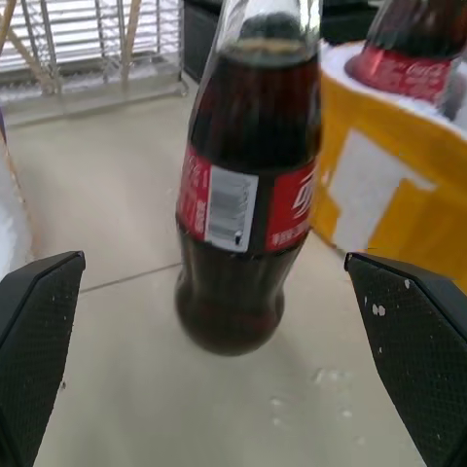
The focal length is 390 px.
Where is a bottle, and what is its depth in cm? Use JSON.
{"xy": [255, 121], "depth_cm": 12.2}
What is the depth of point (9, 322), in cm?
6.5
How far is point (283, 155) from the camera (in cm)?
12.5
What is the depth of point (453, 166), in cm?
16.2
